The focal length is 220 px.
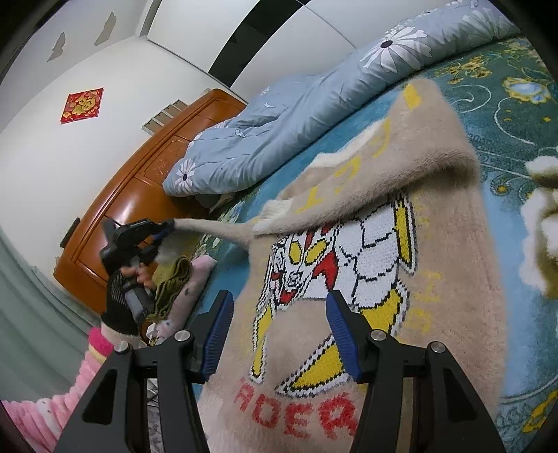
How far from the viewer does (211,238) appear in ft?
2.63

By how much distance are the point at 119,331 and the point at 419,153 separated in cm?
42.7

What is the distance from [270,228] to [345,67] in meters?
0.54

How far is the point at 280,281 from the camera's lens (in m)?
0.23

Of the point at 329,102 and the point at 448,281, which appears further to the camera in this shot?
the point at 329,102

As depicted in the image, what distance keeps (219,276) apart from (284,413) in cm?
39.1

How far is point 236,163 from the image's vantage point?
70.1 centimetres

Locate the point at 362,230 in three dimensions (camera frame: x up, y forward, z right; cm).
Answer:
(0.7, 17.4, 7.3)

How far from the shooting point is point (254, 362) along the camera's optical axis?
17.4 centimetres

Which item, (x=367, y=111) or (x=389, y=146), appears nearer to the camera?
(x=389, y=146)

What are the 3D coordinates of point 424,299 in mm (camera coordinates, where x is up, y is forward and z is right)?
(-35, 98, 84)

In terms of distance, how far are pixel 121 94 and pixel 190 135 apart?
0.81m

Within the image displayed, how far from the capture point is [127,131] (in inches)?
40.49

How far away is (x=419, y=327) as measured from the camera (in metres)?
0.09

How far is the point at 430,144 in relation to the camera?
113 millimetres

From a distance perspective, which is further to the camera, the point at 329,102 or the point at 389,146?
the point at 329,102

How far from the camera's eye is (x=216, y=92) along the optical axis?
133.9 cm

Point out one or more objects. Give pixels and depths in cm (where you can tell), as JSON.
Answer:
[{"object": "beige sweater", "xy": [453, 279], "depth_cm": 8.7}, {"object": "sleeve", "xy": [216, 228]}, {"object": "bed", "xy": [505, 105]}]
